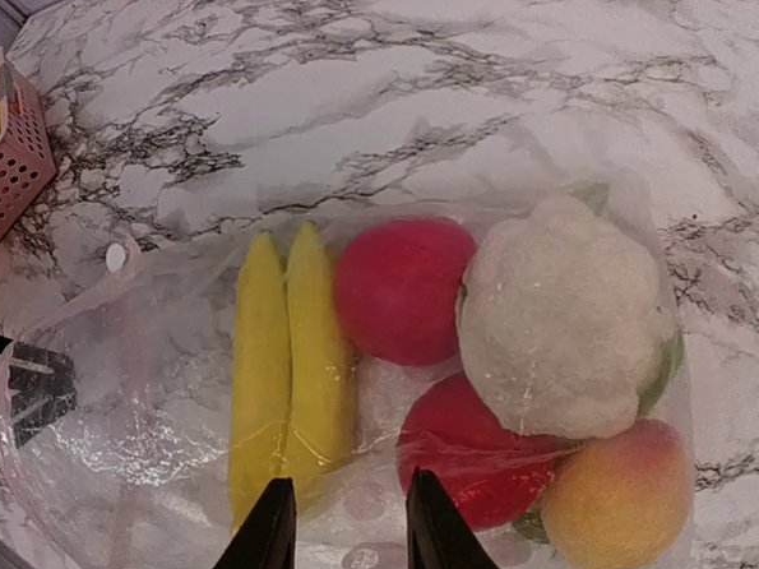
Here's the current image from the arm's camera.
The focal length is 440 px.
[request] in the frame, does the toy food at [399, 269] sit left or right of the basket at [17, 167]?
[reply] right
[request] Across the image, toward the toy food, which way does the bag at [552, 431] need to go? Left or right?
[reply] left
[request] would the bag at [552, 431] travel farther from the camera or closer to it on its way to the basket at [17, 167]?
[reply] farther
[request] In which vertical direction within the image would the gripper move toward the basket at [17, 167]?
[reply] up
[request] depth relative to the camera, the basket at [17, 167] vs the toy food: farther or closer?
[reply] farther
